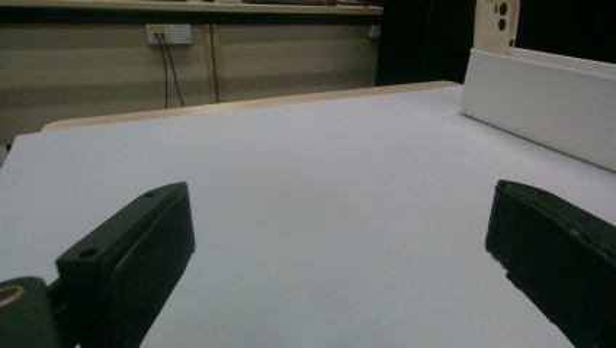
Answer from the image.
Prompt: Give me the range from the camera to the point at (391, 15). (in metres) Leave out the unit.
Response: 1.349

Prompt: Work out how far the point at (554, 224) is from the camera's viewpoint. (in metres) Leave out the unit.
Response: 0.072

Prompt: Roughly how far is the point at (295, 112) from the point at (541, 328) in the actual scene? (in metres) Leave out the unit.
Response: 0.358

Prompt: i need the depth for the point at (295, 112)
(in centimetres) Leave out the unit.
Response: 45.2

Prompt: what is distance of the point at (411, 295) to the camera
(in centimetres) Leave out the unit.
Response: 19.8

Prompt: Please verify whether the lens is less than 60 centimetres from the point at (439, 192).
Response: yep

